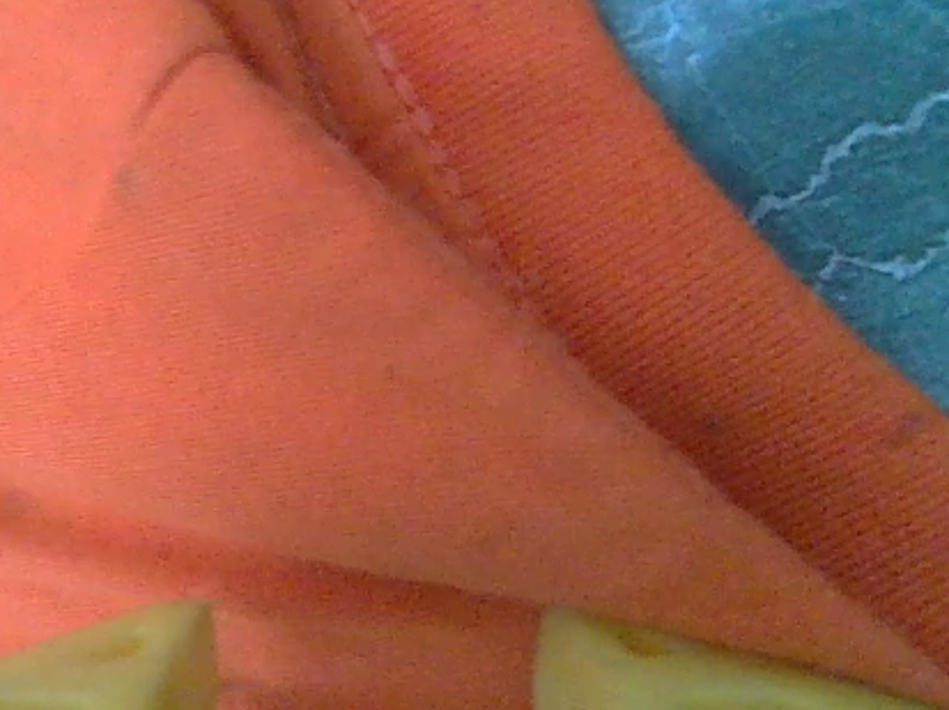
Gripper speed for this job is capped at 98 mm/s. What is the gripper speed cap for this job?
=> 98 mm/s
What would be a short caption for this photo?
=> Gripper over folded orange fabric
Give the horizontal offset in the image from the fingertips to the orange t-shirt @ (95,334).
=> Just about 31 mm to the left.
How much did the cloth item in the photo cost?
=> Can't tell from the photo
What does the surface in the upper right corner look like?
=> It is a teal-blue surface with pale, marble-like veins.
